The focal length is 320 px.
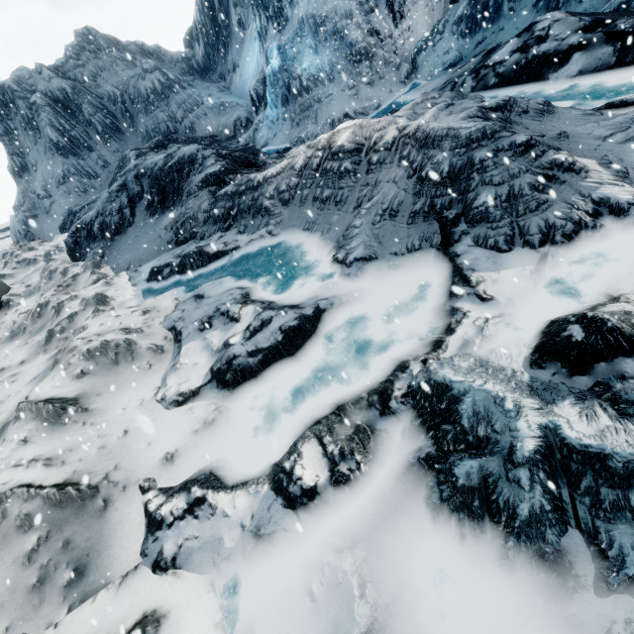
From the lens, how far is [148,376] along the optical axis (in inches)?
290

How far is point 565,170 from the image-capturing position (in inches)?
232

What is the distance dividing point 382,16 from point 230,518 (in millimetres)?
23559

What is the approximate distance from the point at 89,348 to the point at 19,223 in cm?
2715

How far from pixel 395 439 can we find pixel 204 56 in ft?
155

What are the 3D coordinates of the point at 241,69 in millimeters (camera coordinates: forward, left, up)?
(30609, 7318, 23866)

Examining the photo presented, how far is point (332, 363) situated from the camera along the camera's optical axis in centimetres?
601

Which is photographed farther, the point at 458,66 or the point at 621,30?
the point at 458,66

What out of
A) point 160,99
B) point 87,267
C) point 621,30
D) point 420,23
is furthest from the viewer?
point 160,99

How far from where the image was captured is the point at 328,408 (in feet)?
16.6

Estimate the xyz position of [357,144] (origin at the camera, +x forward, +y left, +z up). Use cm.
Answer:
(949, -120, 518)

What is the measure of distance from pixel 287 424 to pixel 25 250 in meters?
27.7

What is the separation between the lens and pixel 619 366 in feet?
11.7

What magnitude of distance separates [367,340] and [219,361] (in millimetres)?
3074

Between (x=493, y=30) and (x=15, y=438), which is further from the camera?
(x=493, y=30)

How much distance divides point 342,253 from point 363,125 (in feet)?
16.4

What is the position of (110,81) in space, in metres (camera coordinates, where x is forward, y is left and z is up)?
(28.73, 18.72, 21.33)

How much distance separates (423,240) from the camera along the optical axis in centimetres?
679

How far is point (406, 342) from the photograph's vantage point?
555cm

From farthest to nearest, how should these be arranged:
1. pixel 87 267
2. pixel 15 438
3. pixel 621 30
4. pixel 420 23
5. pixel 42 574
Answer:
pixel 420 23
pixel 87 267
pixel 621 30
pixel 15 438
pixel 42 574

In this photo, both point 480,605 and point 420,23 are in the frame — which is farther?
point 420,23

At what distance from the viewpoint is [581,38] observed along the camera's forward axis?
9.69 meters

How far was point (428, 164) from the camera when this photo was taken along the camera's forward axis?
7.11m
